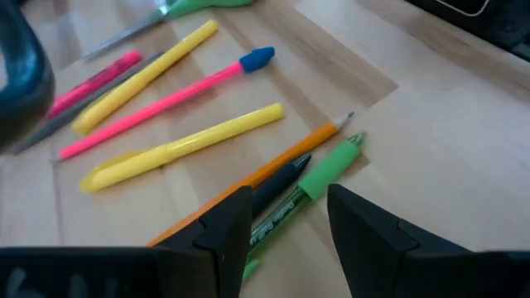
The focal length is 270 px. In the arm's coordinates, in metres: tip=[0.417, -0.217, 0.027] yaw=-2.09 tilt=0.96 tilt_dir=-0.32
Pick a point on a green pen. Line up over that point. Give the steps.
Green pen: pixel (319, 175)
Spot straight below the gripper: (302, 220)
Offset right in the picture ≈ 0.011 m
Offset up in the picture ≈ 0.019 m
Picture right, in the arm's axes = (cos(yaw), sin(yaw)) = (cos(-2.09), sin(-2.09)) = (-0.496, -0.868)
Picture up, in the arm's axes = (-sin(yaw), cos(yaw)) = (0.868, -0.496)
Move = offset right × picture right + offset up × picture up = 0.011 × (-0.496, -0.868) + 0.019 × (0.868, -0.496) = (0.011, -0.019) m
New position = tip + move = (0.417, -0.217) + (0.011, -0.019) = (0.428, -0.236) m
Distance to move = √(0.011² + (-0.019)²) = 0.022 m
Lined up to begin with (within 0.02 m)? 0.022 ≥ 0.02, so no
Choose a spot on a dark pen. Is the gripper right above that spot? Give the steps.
Dark pen: pixel (277, 184)
Spot straight below the gripper: (302, 220)
Offset right in the picture ≈ -0.011 m
Offset up in the picture ≈ 0.019 m
Picture right, in the arm's axes = (cos(yaw), sin(yaw)) = (cos(-2.09), sin(-2.09)) = (-0.496, -0.868)
Picture up, in the arm's axes = (-sin(yaw), cos(yaw)) = (0.868, -0.496)
Move = offset right × picture right + offset up × picture up = -0.011 × (-0.496, -0.868) + 0.019 × (0.868, -0.496) = (0.022, 0.000) m
New position = tip + move = (0.417, -0.217) + (0.022, 0.000) = (0.439, -0.217) m
Distance to move = √(0.022² + 0.000²) = 0.022 m
Lined up (within 0.02 m)? 0.022 ≥ 0.02, so no
